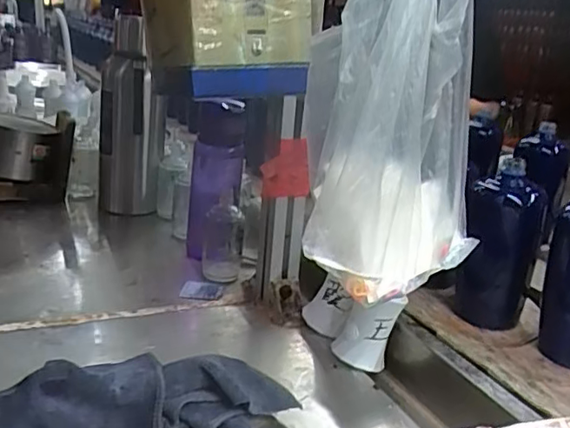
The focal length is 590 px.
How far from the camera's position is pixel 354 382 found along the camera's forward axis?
62.0 centimetres

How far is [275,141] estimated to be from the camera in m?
0.688

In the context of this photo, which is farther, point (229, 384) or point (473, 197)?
point (473, 197)

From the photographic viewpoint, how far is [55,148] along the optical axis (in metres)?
0.995

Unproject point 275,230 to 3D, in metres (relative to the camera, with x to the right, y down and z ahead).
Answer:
(-0.011, 0.020, 0.715)

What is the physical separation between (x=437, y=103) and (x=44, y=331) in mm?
469

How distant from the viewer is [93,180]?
1083mm

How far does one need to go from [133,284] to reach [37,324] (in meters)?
0.131

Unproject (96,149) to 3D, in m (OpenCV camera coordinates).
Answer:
(-0.335, -0.115, 1.053)

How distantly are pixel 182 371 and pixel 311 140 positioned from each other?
223 millimetres

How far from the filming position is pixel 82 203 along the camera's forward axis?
1.070 meters

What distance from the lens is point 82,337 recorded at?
2.107ft

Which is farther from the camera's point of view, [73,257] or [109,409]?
[73,257]

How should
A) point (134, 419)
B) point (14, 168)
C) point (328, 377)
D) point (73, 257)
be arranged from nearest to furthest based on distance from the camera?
point (134, 419) < point (328, 377) < point (73, 257) < point (14, 168)

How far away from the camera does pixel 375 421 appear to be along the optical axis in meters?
0.580

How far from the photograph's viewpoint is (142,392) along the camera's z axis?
481mm

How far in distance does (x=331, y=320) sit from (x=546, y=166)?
1.662ft

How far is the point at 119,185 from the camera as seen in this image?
1044 mm

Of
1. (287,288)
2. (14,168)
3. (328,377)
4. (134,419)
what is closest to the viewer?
(134,419)

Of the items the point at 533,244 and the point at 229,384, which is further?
the point at 533,244

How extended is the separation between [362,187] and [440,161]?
109mm

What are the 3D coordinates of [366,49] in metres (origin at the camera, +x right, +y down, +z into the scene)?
(0.060, -0.122, 0.437)

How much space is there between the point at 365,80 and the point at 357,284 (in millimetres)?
149
